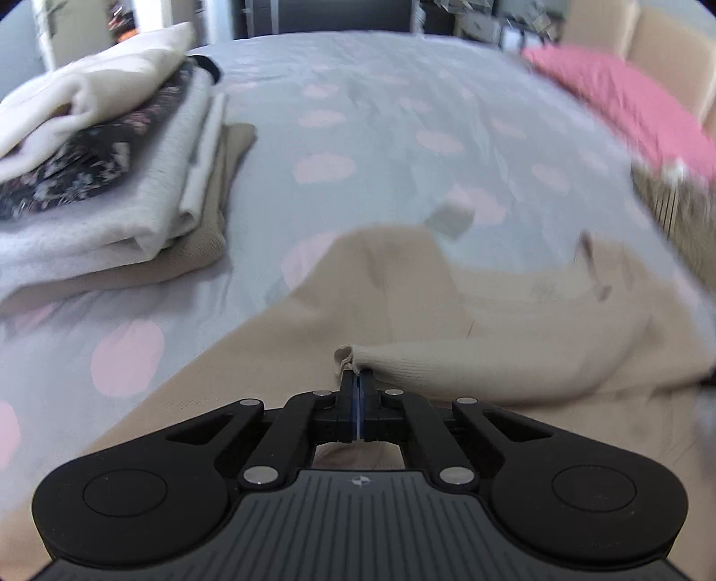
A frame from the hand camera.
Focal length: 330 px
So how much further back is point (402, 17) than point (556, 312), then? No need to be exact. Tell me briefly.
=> It's 55 inches deeper.
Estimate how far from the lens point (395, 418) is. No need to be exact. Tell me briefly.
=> The depth is 4 inches.
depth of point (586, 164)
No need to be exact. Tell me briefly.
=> Close to 18 inches.
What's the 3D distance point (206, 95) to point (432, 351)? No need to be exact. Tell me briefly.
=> Just about 14 inches.
